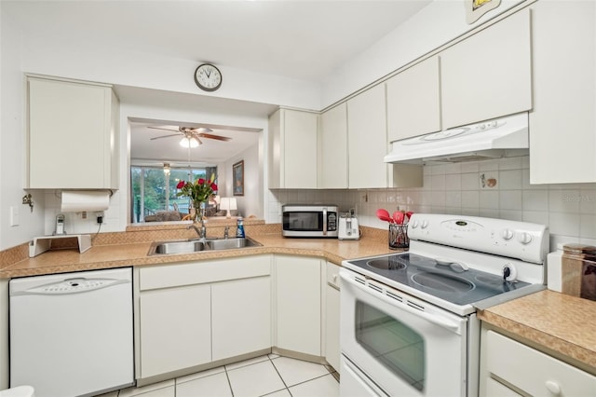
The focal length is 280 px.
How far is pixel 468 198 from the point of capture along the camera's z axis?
1639 millimetres

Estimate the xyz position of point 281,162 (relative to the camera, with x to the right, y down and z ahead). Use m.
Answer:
(-0.14, -0.32, 2.46)

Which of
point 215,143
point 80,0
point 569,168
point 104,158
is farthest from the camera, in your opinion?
point 215,143

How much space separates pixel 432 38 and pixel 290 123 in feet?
4.19

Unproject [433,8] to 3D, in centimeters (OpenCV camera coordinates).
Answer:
(74, -103, 151)

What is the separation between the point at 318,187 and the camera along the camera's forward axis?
8.48ft

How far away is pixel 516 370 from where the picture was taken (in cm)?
89

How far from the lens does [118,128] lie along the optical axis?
2223 mm

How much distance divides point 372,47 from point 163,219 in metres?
5.52

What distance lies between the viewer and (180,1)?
1526mm

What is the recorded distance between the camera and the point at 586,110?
97 cm

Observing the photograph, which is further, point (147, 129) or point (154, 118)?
point (147, 129)

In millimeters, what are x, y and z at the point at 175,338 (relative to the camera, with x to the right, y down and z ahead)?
(-802, 917, 1819)

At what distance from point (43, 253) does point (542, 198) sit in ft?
9.68

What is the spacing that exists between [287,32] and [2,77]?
64.0 inches

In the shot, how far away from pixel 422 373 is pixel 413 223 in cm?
87

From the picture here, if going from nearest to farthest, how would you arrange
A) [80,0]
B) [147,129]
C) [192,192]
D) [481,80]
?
[481,80], [80,0], [192,192], [147,129]

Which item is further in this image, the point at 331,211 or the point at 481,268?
the point at 331,211

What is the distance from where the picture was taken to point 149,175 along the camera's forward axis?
7.38 m

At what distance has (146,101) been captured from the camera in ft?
7.55

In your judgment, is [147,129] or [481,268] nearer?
[481,268]

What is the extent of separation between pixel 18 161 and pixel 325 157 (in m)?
2.11

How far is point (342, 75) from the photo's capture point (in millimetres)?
2285
